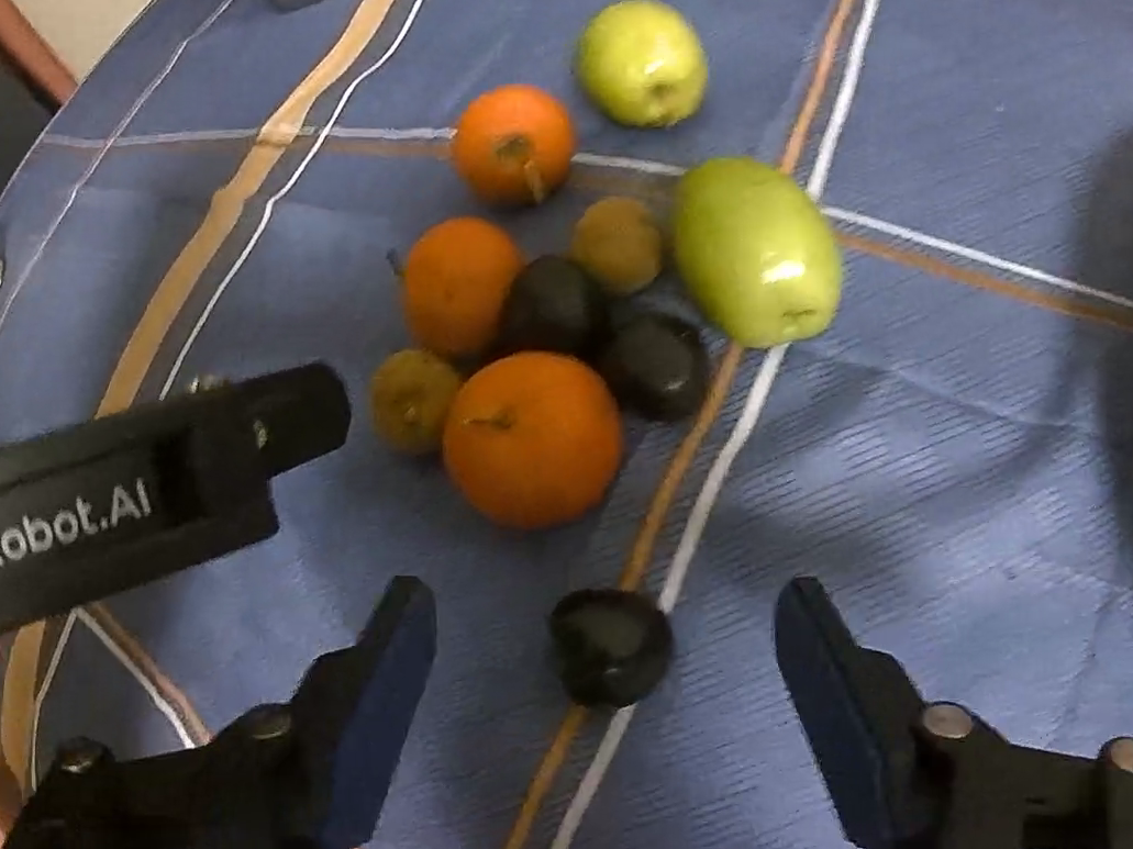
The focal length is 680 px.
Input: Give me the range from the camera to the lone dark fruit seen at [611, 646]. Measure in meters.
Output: 0.129
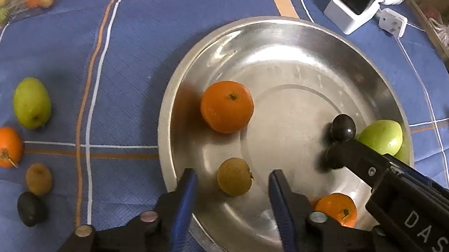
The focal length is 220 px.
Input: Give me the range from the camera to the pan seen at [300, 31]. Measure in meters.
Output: 0.205
